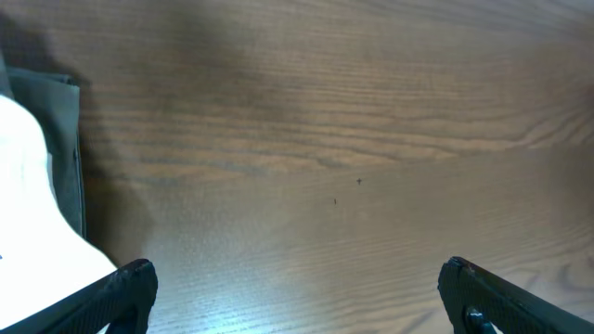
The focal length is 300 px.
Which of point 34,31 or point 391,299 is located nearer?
point 34,31

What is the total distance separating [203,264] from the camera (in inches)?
10.82

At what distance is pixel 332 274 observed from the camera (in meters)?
0.318

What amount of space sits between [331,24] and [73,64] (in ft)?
0.875

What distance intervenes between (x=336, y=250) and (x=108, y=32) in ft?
1.002

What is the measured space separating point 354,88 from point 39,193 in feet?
0.998

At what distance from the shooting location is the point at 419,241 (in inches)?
14.30

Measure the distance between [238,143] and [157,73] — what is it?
98 millimetres

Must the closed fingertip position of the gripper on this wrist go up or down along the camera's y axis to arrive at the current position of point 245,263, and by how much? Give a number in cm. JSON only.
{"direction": "down", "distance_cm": 5.8}

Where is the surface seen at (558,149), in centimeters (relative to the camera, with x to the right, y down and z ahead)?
(42.1, -2.9, 48.4)

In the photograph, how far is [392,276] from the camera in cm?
34.3

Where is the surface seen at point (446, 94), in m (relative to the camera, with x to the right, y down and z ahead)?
(0.203, -0.101, 0.411)

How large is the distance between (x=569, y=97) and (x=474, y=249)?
0.349 m

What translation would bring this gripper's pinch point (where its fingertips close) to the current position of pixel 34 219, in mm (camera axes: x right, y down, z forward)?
(-136, -7, 59)

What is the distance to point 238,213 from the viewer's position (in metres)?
0.292

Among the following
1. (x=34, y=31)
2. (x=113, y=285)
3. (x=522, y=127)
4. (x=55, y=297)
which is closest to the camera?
(x=113, y=285)

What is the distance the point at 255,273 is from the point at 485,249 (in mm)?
312

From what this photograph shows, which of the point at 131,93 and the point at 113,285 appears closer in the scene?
the point at 113,285

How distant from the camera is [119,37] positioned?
0.895ft

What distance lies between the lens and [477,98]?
432 millimetres

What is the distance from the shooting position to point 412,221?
0.363 m

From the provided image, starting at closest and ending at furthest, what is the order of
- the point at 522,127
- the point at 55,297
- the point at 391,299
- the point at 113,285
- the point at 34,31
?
the point at 113,285
the point at 55,297
the point at 34,31
the point at 391,299
the point at 522,127

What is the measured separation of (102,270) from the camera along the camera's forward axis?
18.0cm

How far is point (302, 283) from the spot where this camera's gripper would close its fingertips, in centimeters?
22.6

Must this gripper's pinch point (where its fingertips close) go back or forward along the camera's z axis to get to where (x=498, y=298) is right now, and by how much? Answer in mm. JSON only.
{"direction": "back", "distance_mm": 26}

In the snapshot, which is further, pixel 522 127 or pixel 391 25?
pixel 522 127

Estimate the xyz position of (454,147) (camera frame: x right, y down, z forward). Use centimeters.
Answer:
(20.9, -2.8, 40.3)
